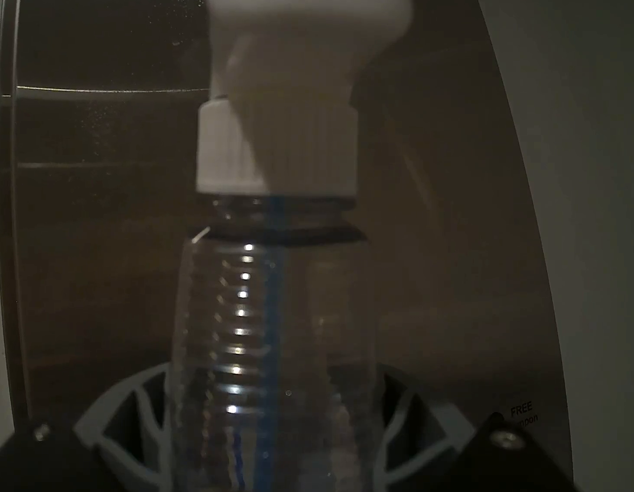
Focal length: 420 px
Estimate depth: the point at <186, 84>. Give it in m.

0.196 m

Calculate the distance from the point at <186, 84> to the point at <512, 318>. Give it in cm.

23.1 cm

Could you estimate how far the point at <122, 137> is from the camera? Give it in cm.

17.9 cm

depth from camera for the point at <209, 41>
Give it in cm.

20.5 cm

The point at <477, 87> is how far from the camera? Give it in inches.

11.1 in

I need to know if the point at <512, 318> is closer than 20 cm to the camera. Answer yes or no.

No

